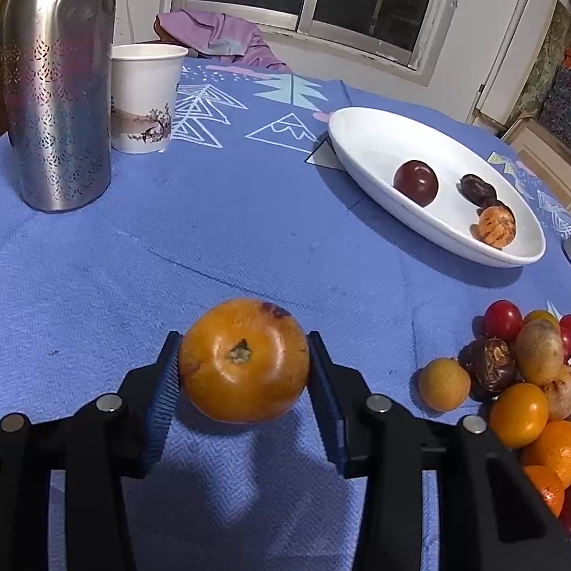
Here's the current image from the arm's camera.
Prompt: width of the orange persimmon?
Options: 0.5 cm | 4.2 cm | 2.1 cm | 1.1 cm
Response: 4.2 cm

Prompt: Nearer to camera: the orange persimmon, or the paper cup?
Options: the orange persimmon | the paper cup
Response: the orange persimmon

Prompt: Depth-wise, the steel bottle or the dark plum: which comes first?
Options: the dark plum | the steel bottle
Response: the steel bottle

